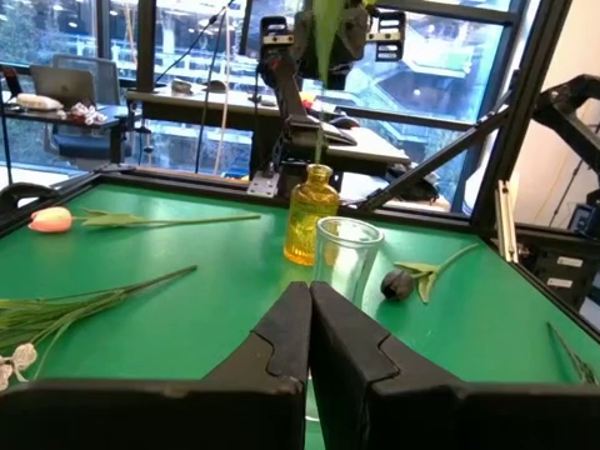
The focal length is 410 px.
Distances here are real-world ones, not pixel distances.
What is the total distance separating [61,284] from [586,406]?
48.3 cm

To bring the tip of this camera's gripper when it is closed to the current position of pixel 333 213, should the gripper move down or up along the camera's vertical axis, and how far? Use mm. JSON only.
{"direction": "up", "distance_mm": 36}

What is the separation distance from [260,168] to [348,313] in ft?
3.085

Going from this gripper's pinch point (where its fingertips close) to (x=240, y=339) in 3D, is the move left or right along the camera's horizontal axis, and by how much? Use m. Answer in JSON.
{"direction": "left", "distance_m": 0.061}

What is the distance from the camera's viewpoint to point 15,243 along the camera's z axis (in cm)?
48.5

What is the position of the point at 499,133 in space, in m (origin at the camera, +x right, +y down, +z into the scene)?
(0.353, -0.164, 0.745)

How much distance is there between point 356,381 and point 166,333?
354 mm

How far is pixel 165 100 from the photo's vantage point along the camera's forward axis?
3.701 feet

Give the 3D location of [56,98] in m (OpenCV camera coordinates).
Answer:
(-1.406, -0.734, 2.237)

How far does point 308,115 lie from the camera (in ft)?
2.314

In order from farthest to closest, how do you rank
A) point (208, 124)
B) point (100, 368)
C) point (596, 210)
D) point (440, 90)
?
point (440, 90) > point (208, 124) > point (596, 210) > point (100, 368)

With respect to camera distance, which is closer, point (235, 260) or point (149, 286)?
point (149, 286)

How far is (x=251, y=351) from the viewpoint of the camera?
67 millimetres

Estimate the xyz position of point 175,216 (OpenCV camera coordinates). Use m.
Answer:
(-0.207, -0.014, 0.661)

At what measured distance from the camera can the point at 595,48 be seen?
3.313 metres

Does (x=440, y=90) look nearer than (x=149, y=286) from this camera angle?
No

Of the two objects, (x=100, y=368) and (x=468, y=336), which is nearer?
(x=100, y=368)

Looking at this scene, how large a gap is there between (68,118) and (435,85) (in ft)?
9.431

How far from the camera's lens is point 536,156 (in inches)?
143.21

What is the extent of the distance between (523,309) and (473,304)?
68 millimetres

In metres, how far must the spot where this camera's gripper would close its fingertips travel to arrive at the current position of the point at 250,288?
0.385

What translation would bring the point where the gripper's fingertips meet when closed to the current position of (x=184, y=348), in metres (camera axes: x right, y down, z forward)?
(-0.109, 0.093, 0.255)

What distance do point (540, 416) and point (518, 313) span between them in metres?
0.570

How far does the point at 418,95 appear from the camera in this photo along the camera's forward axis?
11.698 ft

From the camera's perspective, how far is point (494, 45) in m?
3.492

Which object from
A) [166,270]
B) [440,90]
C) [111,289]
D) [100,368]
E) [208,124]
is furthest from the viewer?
[440,90]

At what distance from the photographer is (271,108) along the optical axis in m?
1.172
